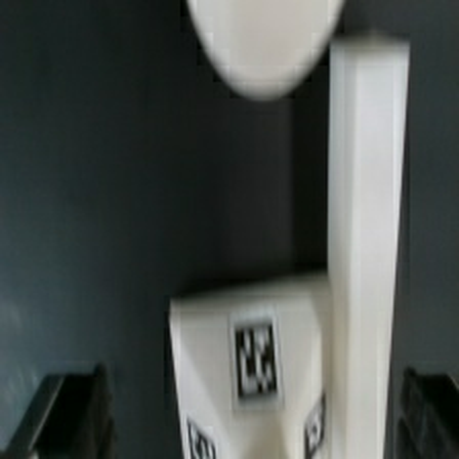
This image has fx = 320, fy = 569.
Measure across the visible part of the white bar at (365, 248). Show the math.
Actual size ~ 3.1 cm
Edges: (329, 246), (396, 250)
Apparent size = sqrt((396 - 329)**2 + (250 - 246)**2) = 67 px
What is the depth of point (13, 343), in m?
0.174
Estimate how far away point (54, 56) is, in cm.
14.3
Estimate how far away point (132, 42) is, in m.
0.143
